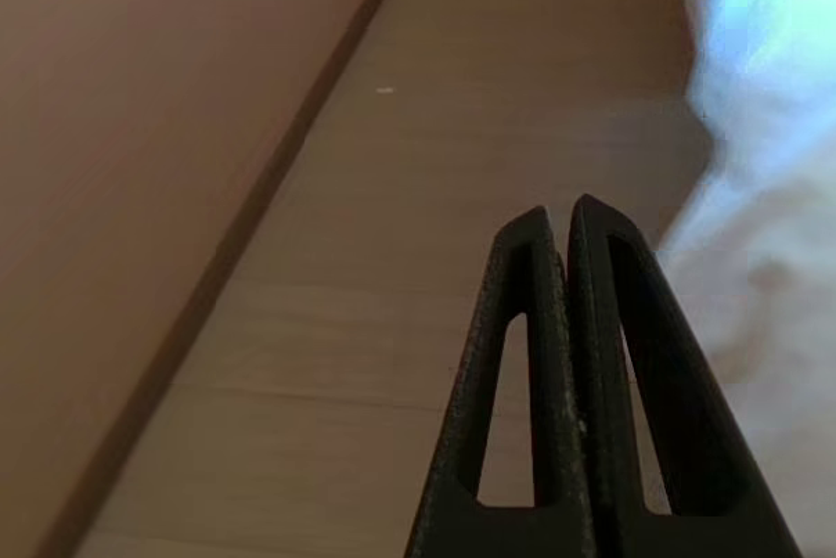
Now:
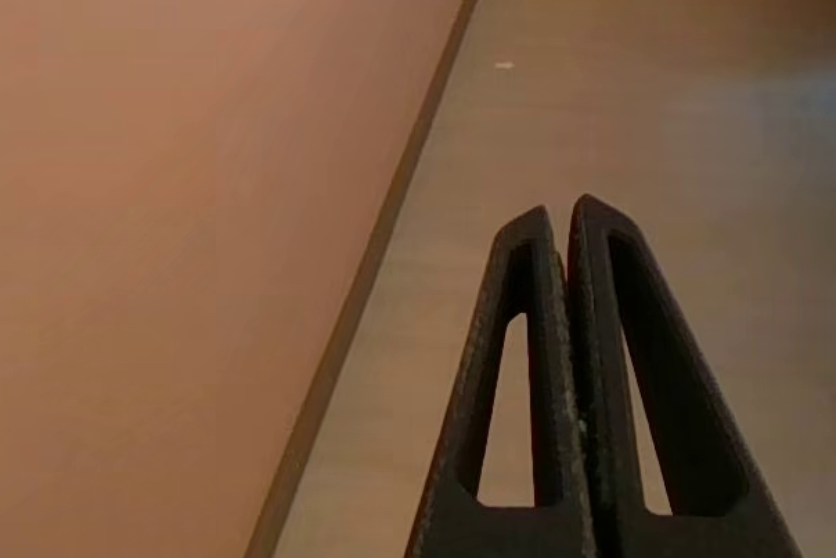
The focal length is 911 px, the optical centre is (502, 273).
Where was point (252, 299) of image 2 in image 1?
out of view
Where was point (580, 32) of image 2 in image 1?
[469, 54]
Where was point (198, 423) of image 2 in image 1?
out of view
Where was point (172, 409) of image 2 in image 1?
out of view
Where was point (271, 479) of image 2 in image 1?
out of view
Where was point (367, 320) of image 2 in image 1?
[185, 375]
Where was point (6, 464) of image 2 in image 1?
out of view
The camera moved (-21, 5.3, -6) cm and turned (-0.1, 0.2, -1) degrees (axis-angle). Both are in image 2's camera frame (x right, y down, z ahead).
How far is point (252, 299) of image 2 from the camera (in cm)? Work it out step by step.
In image 1: out of view, so can't triangulate
Depth ≈ 79.4 cm
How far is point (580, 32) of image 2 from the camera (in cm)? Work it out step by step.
In image 1: (469, 54)
Lens distortion: small
With the camera's turn undone = (469, 54) rotated by (0.1, -0.2, 1) degrees = (470, 52)
Shift in x = 470 - 580 = -110 px
Pixels from centre = 470 - 502 = -32 px
Depth = (focal length × move right - pixels from centre × move ahead) / shift = (911 × (-21) - (-32) × (-6)) / (-110) = (-19131 - 192) / (-110) = -19323 / (-110) = 175.7 cm
